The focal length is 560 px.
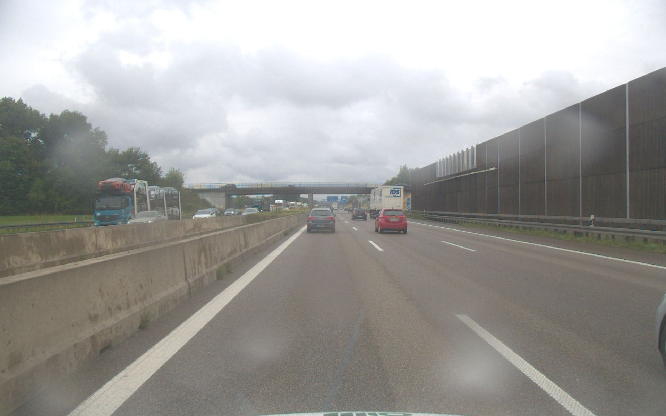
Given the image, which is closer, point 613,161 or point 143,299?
point 143,299

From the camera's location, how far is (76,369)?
5025 millimetres

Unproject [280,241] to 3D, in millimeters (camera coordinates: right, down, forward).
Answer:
(-2515, 1527, 24096)

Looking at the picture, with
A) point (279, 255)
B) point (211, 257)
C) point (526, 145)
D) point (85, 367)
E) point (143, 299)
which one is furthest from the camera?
point (526, 145)

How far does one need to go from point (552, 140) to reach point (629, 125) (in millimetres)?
8987

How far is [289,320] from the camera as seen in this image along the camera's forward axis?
7.53 m

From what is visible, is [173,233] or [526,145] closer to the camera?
[173,233]

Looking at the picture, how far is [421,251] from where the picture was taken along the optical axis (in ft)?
63.9

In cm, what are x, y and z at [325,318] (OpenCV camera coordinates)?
(-18, 151, 779)

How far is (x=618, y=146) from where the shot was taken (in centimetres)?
2730

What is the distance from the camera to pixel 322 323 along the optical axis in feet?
24.1

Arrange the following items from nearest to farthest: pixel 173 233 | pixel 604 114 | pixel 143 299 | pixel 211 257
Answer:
pixel 143 299 < pixel 211 257 < pixel 173 233 < pixel 604 114

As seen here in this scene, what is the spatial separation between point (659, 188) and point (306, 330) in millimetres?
22141

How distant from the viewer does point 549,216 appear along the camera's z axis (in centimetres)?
3323

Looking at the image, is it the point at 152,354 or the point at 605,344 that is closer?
the point at 152,354

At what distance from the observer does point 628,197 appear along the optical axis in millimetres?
26584

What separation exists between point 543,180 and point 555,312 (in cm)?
3073

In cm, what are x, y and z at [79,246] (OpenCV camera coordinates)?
(-656, 102, 1418)

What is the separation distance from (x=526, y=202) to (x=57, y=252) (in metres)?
33.6

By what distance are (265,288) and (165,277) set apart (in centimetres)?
276

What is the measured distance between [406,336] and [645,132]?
75.1 ft

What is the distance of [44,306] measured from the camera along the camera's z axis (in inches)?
182

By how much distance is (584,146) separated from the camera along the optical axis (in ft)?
101
